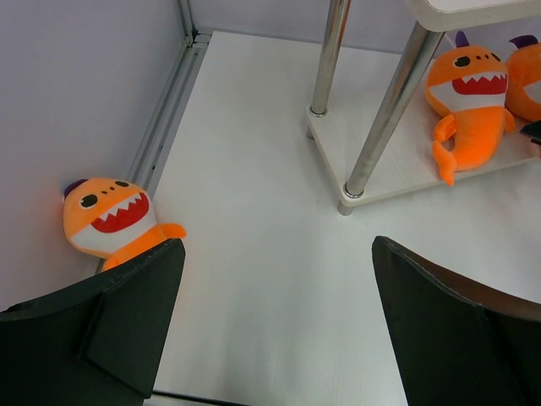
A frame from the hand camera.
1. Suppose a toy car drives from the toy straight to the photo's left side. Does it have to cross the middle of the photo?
no
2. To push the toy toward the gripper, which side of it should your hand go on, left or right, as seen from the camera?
left
